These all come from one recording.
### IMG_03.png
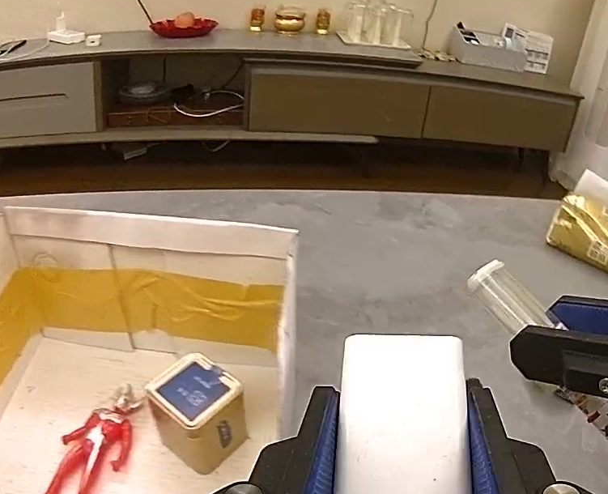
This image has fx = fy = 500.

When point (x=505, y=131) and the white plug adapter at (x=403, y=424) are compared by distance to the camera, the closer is the white plug adapter at (x=403, y=424).
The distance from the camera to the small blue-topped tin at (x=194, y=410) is 271 mm.
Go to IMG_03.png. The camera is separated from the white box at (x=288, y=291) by 262 mm.
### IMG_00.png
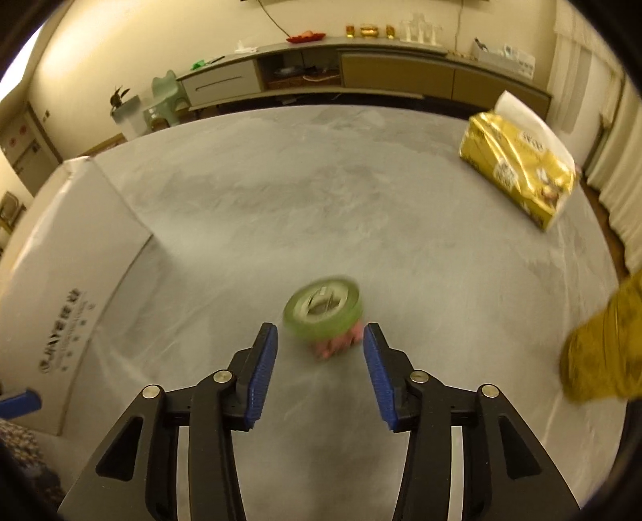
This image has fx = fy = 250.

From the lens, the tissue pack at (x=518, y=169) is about 167 mm away.
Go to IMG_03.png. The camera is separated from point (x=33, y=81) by 1362 mm.
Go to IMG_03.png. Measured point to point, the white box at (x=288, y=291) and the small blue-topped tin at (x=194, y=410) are 90 mm apart.
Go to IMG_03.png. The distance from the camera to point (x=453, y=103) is 1516 mm.
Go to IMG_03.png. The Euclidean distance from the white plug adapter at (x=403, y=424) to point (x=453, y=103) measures 1568 mm.
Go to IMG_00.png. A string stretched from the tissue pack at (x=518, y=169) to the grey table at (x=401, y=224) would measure 142 mm.
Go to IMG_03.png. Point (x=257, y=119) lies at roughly 1509 mm from the camera.
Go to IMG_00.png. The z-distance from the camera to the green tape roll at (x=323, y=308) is 140 mm.
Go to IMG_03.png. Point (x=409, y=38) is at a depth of 1733 mm.
